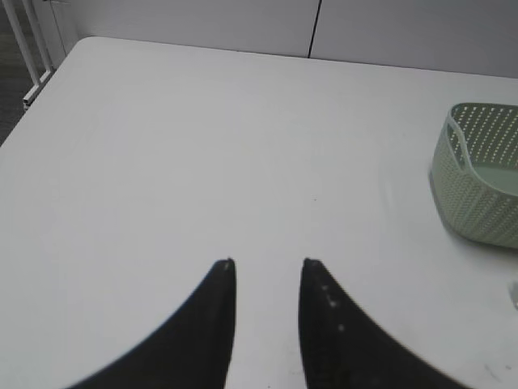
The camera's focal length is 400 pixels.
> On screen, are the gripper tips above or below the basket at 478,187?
Below
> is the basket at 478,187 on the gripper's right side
Yes
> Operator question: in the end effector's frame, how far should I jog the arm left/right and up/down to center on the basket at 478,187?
Right by 17.9 cm, then down by 4.9 cm
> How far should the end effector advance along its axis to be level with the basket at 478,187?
21.3 cm
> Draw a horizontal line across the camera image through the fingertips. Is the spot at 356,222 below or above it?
Above
